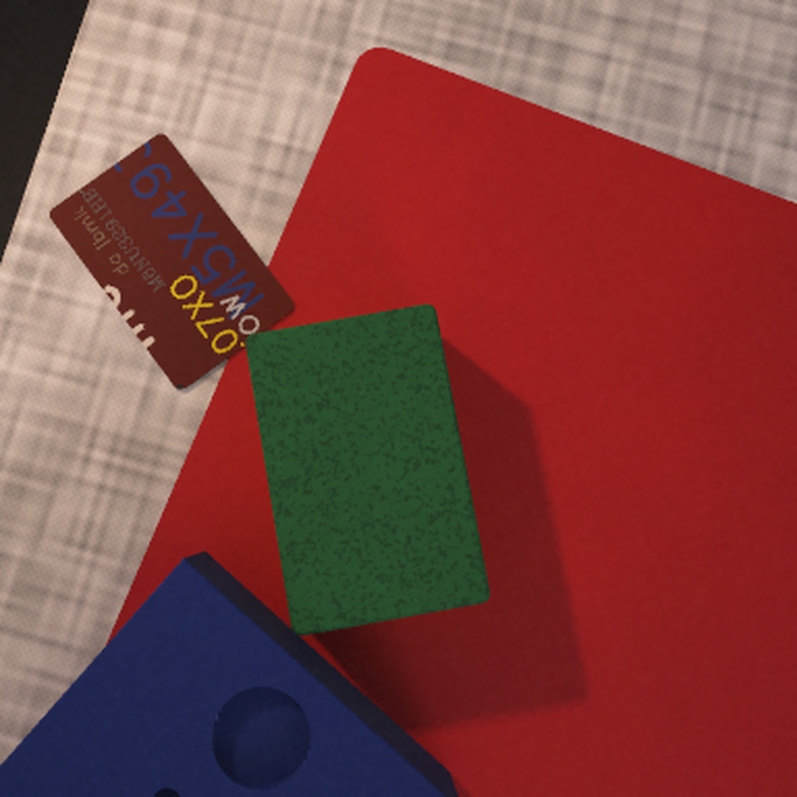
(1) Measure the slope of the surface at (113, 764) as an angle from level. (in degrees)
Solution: 0 degrees.
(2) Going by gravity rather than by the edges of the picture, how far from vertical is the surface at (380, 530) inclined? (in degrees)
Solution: 90 degrees.
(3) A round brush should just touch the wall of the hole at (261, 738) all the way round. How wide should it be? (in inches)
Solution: 1.2 inches.
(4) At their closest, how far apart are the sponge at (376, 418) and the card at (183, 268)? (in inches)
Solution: 0.2 inches.
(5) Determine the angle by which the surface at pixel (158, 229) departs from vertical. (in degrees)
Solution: 90 degrees.
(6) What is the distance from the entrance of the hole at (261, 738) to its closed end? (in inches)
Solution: 0.2 inches.
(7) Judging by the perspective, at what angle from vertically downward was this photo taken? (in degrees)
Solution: 8 degrees.
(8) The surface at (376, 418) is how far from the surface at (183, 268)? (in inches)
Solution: 3.8 inches.
